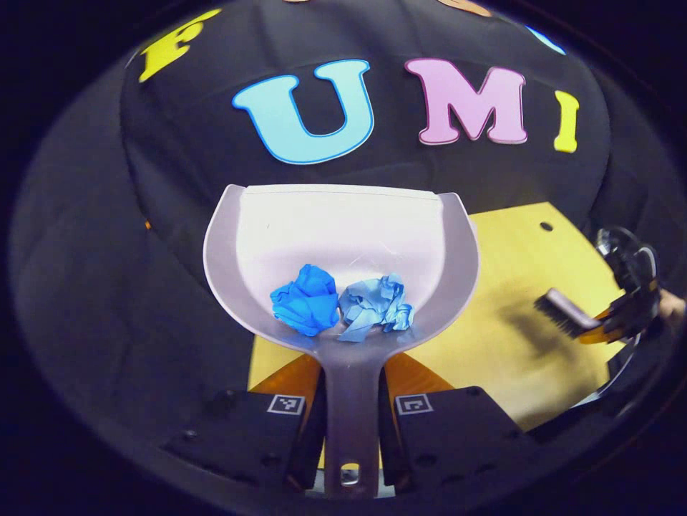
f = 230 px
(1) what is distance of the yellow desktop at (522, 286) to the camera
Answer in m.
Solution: approx. 0.313 metres
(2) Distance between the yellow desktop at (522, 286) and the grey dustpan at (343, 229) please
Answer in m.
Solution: approx. 0.356 metres
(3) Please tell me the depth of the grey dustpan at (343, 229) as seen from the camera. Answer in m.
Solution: approx. 0.174 metres
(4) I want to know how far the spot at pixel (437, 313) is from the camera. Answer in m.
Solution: approx. 0.139 metres
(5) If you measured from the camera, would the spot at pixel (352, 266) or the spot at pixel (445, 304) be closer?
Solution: the spot at pixel (445, 304)
